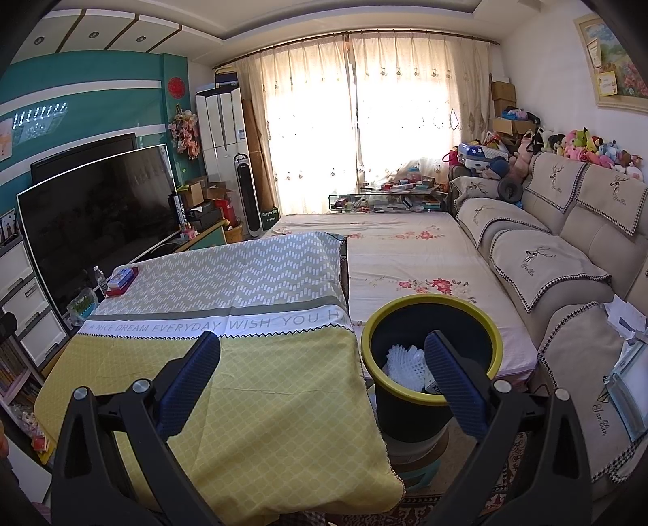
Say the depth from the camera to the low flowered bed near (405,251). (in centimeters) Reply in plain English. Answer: It's roughly 162 cm from the lens.
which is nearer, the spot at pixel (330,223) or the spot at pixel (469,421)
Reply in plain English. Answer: the spot at pixel (469,421)
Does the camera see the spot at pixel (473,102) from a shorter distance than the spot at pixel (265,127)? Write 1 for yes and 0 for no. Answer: 1
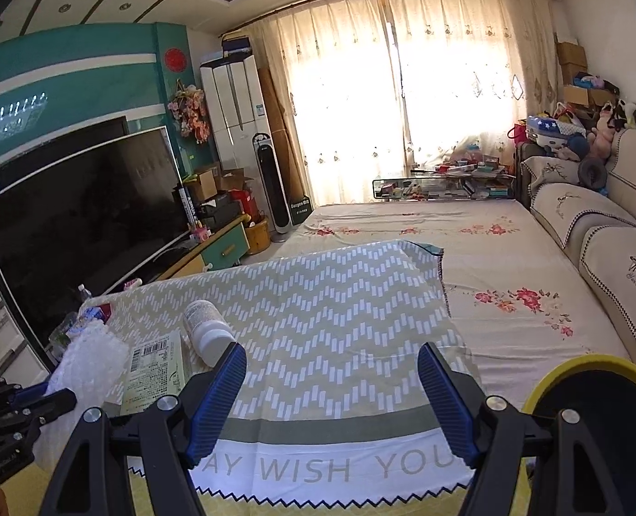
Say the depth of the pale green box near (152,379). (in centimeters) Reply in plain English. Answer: It's roughly 22 cm from the lens.
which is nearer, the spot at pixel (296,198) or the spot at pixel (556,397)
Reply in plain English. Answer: the spot at pixel (556,397)
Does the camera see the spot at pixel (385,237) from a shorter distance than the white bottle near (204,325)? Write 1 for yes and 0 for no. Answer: 0
